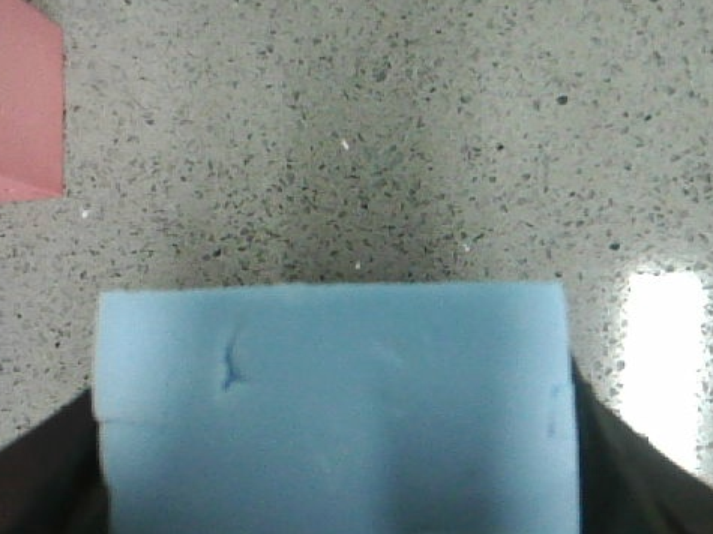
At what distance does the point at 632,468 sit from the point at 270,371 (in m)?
0.043

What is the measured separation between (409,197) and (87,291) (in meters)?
0.112

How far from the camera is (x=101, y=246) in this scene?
0.248 meters

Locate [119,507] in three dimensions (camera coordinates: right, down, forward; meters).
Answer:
(-0.028, 0.028, 0.088)

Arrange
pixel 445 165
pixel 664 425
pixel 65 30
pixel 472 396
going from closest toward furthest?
pixel 472 396
pixel 664 425
pixel 445 165
pixel 65 30

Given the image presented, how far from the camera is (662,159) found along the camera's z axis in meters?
0.216

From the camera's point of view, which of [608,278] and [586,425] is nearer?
[586,425]

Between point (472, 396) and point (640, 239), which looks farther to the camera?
point (640, 239)

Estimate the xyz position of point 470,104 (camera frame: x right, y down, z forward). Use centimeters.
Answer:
(3.6, -5.1, 22.9)

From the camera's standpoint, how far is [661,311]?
0.692ft

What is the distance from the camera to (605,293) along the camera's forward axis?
0.215 metres

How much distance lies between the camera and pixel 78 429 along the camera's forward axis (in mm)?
89

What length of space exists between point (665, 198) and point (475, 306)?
150 millimetres

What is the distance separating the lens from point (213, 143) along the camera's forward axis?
24.5 centimetres

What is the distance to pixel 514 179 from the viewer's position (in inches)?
8.80

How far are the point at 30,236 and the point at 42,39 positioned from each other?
0.217 feet

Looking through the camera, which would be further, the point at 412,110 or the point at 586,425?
the point at 412,110

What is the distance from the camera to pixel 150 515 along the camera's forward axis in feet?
0.288

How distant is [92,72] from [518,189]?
0.152 metres

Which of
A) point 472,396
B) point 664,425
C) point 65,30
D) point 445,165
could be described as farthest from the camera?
point 65,30

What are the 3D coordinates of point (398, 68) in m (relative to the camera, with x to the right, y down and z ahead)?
(0.013, -0.064, 0.235)

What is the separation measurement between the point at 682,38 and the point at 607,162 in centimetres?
4.3

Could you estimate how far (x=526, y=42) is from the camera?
0.228 metres
